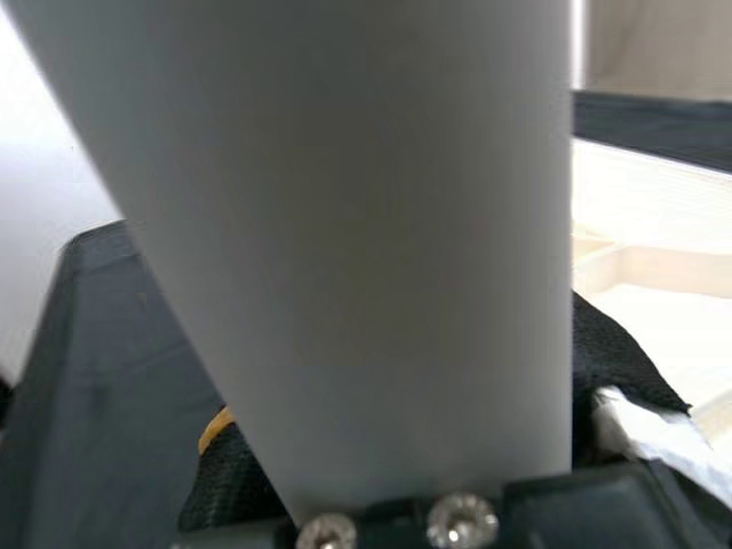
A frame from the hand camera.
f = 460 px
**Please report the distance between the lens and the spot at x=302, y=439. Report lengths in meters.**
0.065 meters

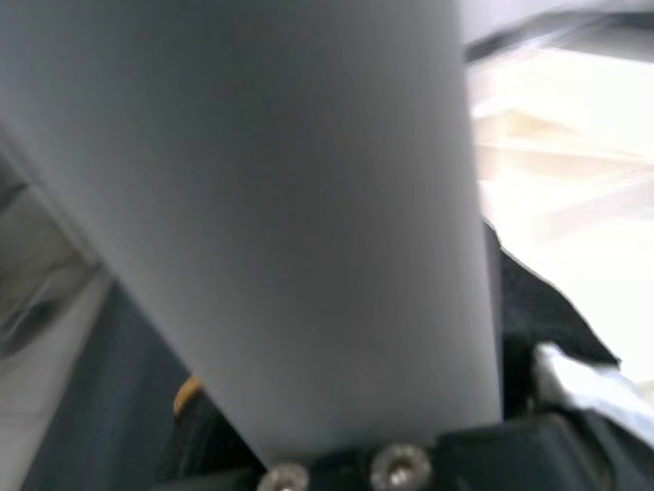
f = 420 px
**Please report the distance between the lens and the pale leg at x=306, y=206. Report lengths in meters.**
0.052 meters

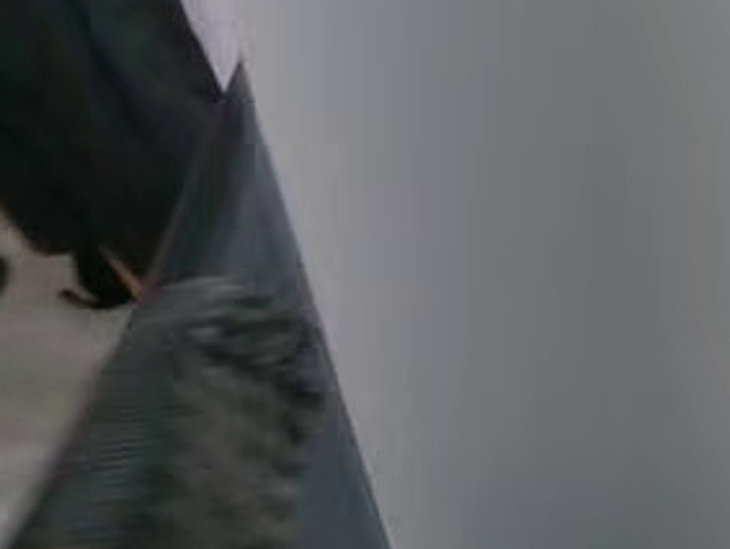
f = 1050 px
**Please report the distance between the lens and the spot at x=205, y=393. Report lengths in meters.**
0.078 meters

